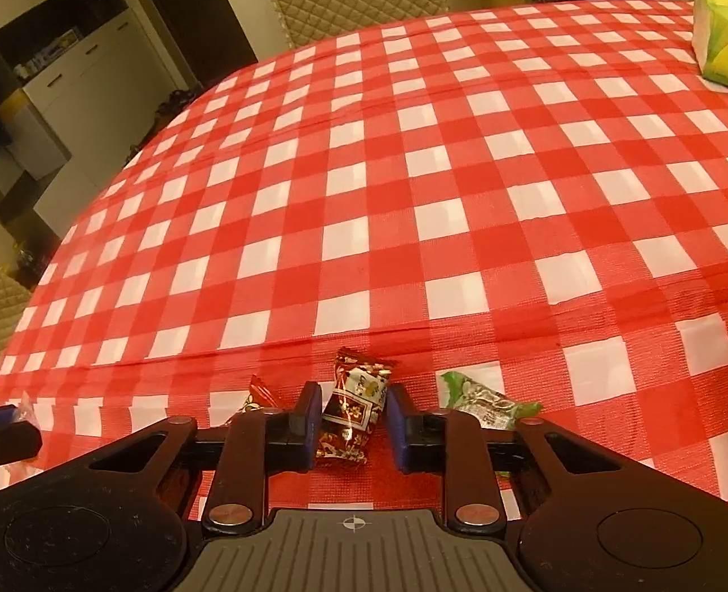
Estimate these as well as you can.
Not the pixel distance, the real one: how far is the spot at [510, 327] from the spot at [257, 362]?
12.2 cm
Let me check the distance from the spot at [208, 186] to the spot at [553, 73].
30.7 cm
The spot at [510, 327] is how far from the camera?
17.7 cm
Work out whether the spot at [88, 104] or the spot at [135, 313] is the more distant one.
the spot at [88, 104]
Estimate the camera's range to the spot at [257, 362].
20.5 cm
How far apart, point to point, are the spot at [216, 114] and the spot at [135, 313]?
27.2 cm
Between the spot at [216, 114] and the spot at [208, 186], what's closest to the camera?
the spot at [208, 186]
